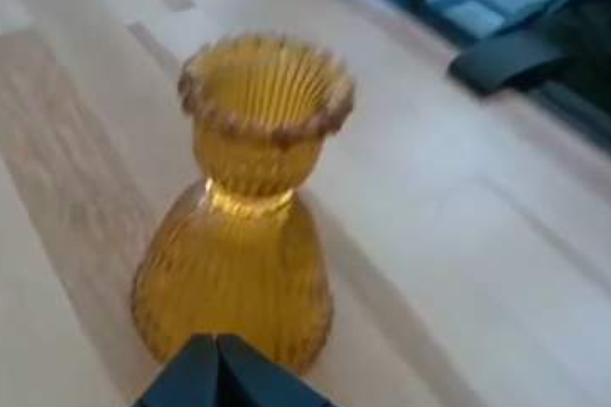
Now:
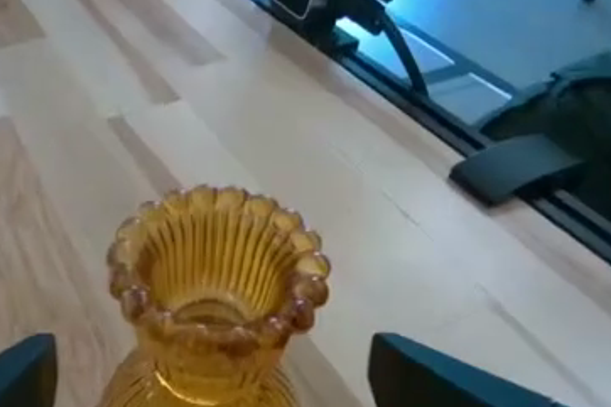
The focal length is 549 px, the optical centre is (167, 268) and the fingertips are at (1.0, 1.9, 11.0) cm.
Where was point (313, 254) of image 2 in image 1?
[340, 77]
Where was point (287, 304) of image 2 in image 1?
[322, 117]
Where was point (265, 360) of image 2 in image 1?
[302, 164]
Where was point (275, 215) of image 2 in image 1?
[309, 52]
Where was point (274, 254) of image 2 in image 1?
[309, 82]
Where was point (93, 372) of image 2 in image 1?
[136, 236]
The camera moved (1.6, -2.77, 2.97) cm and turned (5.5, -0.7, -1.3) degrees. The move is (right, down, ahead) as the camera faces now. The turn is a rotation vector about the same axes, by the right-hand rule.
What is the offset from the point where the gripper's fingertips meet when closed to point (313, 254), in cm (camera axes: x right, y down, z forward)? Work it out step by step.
In image 1: (340, 77)
Lens distortion: small
Corrected for the turn = (340, 77) rotated by (-5.5, 0.7, 1.3) degrees = (346, 138)
Disparity in y = 138 − 254 = -116 px
Pixels from centre = 138 − 268 = -130 px
Depth = (focal length × move down − pixels from centre × move ahead) / disparity = (549 × (-2.77) − (-130) × 2.97) / (-116) = (-1520.73 − (-386.1)) / (-116) = -1134.63 / (-116) = 9.8 cm
Right of the camera = (x − centre x) × depth / focal length = (313 − 167) × 9.8 / 549 = 2.6 cm
Down from the camera = (y − centre y) × depth / focal length = (254 − 268) × 9.8 / 549 = -0.2 cm
Offset = (right, down, depth) − fingertips = (2.6, -0.2, 9.8) − (1.0, 1.9, 11.0) = (1.6, -2.1, -1.2) cm
Would closing now pinch that exact spot? no
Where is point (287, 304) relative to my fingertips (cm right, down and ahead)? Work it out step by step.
In image 1: (322, 117)
Lens distortion: small
Corrected for the turn = (322, 117) rotated by (-5.5, 0.7, 1.3) degrees = (329, 175)
Disparity in y = 175 − 304 = -129 px
Pixels from centre = 175 − 268 = -93 px
Depth = (focal length × move down − pixels from centre × move ahead) / disparity = (549 × (-2.77) − (-93) × 2.97) / (-129) = (-1520.73 − (-276.21)) / (-129) = -1244.52 / (-129) = 9.6 cm
Right of the camera = (x − centre x) × depth / focal length = (287 − 167) × 9.6 / 549 = 2.1 cm
Down from the camera = (y − centre y) × depth / focal length = (304 − 268) × 9.6 / 549 = 0.6 cm
Offset = (right, down, depth) − fingertips = (2.1, 0.6, 9.6) − (1.0, 1.9, 11.0) = (1.1, -1.3, -1.4) cm
Would closing now pinch that exact spot? maybe
